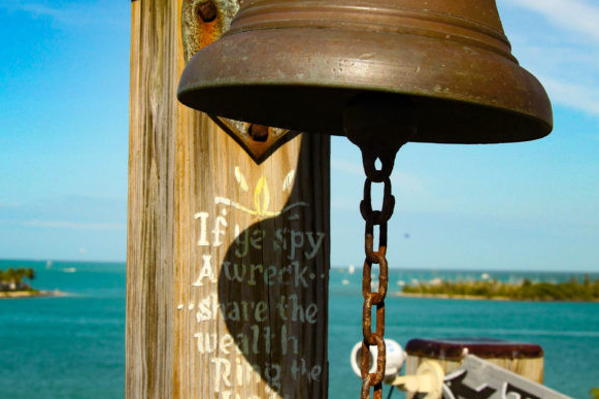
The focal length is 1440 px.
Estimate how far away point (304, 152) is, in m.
1.386
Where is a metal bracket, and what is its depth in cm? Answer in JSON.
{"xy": [210, 29], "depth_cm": 133.5}
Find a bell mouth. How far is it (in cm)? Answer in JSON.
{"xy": [368, 80], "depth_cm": 105.4}
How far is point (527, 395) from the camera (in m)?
1.855
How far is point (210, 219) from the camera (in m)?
1.324
